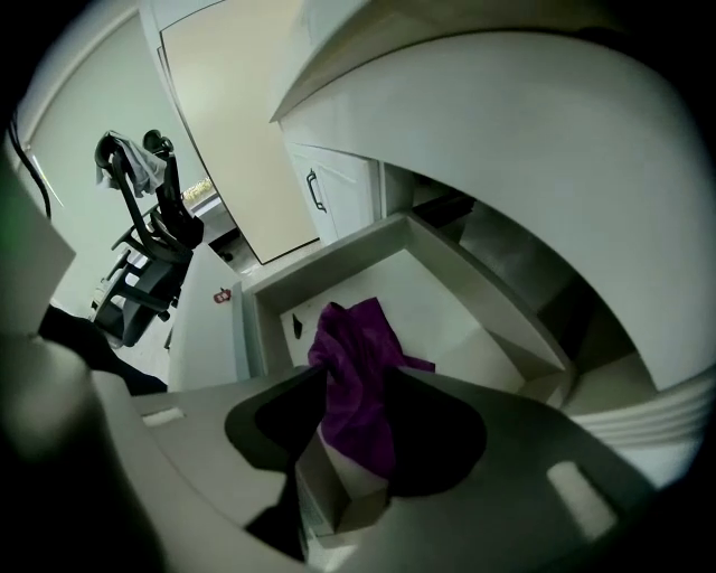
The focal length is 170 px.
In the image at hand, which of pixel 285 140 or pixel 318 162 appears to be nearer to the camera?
pixel 318 162

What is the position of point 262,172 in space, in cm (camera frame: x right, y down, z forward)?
(-53.3, -63.9, 79.5)

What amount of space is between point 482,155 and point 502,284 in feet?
0.37

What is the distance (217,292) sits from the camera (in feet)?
0.46

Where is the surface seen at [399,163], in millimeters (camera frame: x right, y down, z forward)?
(39, -106, 128)

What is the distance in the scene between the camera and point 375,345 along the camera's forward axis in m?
0.17

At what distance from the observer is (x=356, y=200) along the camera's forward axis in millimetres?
253

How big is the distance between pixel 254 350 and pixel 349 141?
25.9 centimetres

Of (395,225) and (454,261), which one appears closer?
(454,261)

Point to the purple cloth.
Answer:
(354, 351)

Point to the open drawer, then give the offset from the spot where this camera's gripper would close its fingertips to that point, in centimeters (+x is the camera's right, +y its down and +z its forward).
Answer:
(336, 265), offset (-1.7, -7.6, 10.7)

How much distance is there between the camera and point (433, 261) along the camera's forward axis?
0.20 meters

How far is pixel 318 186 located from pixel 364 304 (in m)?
0.38

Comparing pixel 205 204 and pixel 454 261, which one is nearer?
pixel 454 261

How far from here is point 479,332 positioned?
0.16 m

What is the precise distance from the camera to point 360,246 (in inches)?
8.20

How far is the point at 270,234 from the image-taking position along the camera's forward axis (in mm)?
1034

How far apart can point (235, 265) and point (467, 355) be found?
160.1 centimetres

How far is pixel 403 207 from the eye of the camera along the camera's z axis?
22.0 cm
